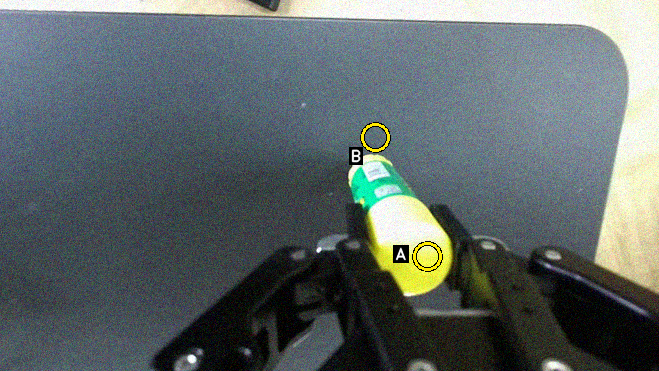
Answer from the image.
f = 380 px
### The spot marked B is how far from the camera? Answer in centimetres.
Somewhere near 27.7 cm.

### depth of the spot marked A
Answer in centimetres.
14.2 cm.

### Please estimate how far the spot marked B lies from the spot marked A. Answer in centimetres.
approx 14.9 cm

